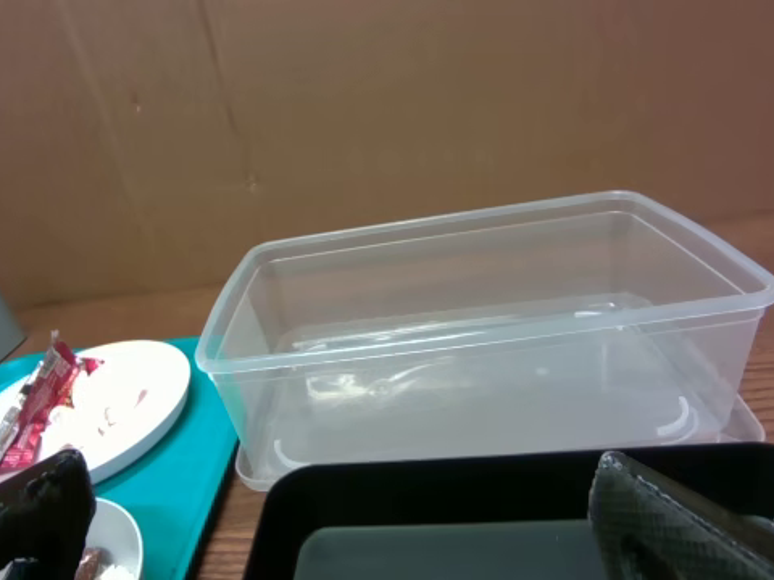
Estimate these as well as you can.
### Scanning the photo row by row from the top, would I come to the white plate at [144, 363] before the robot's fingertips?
yes

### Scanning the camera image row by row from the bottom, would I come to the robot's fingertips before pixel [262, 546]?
no

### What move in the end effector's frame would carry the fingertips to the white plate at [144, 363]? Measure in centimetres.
left 18 cm, down 19 cm, forward 33 cm

